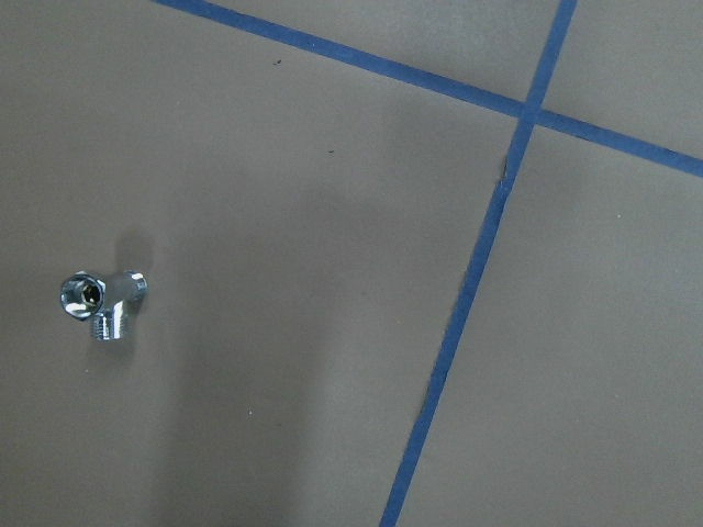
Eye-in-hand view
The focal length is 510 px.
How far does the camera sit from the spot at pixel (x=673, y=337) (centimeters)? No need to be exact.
~32 cm
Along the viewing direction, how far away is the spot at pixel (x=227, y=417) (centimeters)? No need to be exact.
~33 cm
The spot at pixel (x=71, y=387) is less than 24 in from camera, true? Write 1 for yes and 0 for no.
1
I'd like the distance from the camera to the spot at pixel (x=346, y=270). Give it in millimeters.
~322 mm
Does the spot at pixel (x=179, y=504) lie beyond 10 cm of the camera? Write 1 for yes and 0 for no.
1
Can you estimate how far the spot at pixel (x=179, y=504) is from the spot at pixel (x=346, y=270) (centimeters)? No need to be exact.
~19 cm
